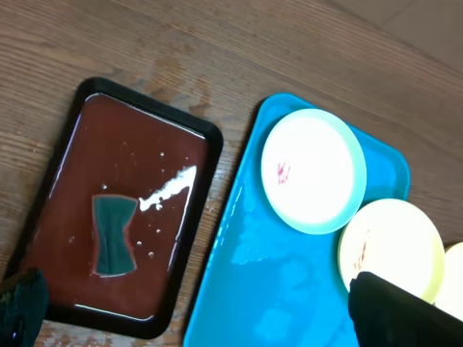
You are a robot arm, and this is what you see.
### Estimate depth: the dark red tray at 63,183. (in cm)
37.1 cm

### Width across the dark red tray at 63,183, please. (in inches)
7.7 in

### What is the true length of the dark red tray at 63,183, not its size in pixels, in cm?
28.6 cm

